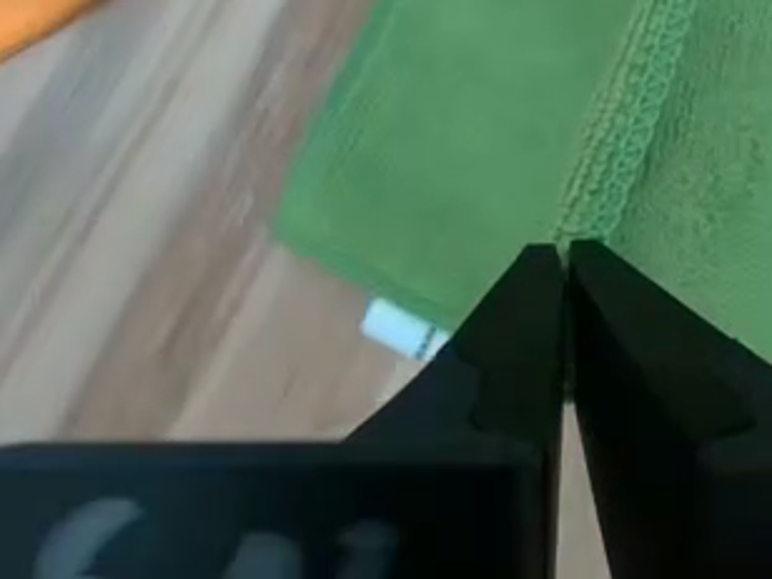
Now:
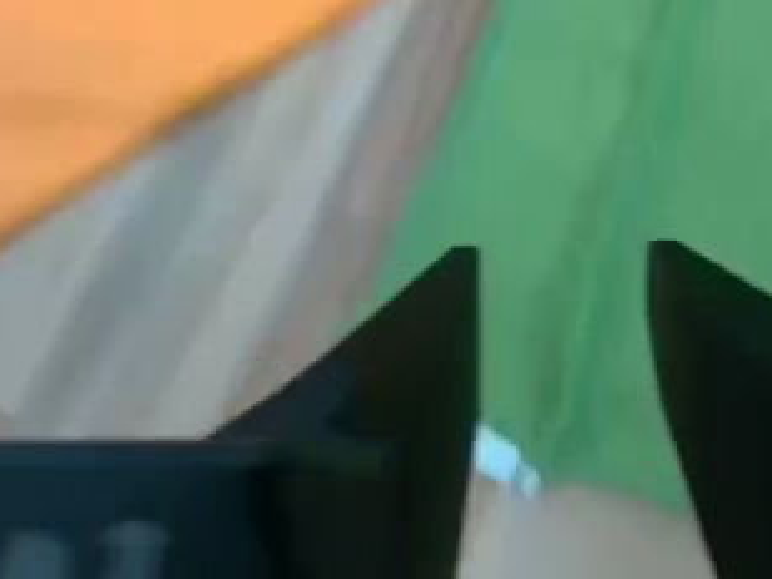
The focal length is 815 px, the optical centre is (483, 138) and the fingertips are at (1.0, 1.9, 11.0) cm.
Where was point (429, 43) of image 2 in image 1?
out of view
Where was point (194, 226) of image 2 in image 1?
[107, 107]
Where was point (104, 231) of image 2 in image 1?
[15, 108]
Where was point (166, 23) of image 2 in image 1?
out of view
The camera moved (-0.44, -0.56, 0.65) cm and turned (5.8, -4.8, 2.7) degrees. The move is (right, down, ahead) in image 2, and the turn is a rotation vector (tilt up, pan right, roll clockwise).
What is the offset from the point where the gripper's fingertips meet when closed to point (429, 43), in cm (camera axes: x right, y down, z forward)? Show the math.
Same point in image 1: out of view, so can't triangulate
Depth ≈ 22.7 cm
Right of the camera = (x - centre x) × depth / focal length = (429 - 483) × 22.7 / 815 = -1.5 cm
Down from the camera = (y - centre y) × depth / focal length = (43 - 138) × 22.7 / 815 = -2.6 cm
Offset = (right, down, depth) - fingertips = (-1.5, -2.6, 22.7) - (1.0, 1.9, 11.0) = (-2.5, -4.5, 11.7) cm
Would the fingertips close on that exact spot? no
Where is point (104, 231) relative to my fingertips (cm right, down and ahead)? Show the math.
Same point in image 1: (15, 108)
Lens distortion: small
Corrected for the turn = (15, 108) rotated by (-5.8, 4.8, -2.7) degrees = (102, 210)
Disparity in y = 210 - 231 = -21 px
Pixels from centre = 210 - 138 = 72 px
Depth = (focal length × move down - pixels from centre × move ahead) / disparity = (815 × (-0.56) - 72 × 0.65) / (-21) = (-456.4 - 46.8) / (-21) = -503.2 / (-21) = 24.0 cm
Right of the camera ≈ -11.3 cm
Down from the camera ≈ 2.8 cm
Offset = (right, down, depth) - fingertips = (-11.3, 2.8, 24.0) - (1.0, 1.9, 11.0) = (-12.3, 0.9, 13.0) cm
Would the fingertips close on that exact spot? no
